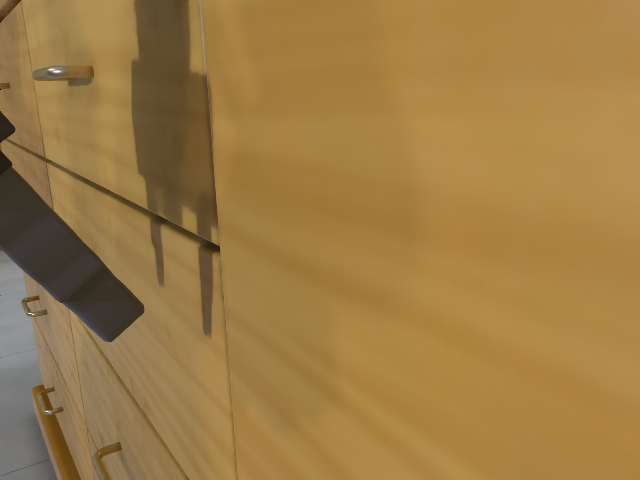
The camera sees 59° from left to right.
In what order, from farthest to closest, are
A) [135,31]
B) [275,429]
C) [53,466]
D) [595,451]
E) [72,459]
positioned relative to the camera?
1. [53,466]
2. [72,459]
3. [135,31]
4. [275,429]
5. [595,451]

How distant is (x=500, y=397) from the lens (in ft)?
0.47

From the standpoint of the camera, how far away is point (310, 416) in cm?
23.1

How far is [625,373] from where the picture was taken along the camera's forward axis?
11.4 centimetres

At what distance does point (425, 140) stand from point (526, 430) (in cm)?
7.7

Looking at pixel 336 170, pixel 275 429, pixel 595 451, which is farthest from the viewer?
pixel 275 429

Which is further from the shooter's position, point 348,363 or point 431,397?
point 348,363

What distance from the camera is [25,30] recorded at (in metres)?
0.69

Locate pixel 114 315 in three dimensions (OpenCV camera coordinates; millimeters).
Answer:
(-98, 36, 272)

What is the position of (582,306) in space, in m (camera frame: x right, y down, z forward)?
(0.055, 0.014, 0.120)

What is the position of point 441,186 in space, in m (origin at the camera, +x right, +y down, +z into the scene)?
(0.032, -0.014, 0.148)

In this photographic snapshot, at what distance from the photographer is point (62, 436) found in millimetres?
1142

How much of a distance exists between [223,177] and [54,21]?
381 millimetres

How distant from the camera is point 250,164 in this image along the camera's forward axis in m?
0.24

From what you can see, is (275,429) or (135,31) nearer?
(275,429)

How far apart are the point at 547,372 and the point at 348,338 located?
8.0cm

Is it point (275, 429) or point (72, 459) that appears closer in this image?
point (275, 429)

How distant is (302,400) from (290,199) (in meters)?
0.08

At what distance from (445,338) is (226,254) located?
0.14 meters

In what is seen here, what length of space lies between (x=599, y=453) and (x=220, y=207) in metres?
0.20

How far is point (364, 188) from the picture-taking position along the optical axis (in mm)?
175

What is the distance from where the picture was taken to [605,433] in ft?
0.39

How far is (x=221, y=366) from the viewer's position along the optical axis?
313mm
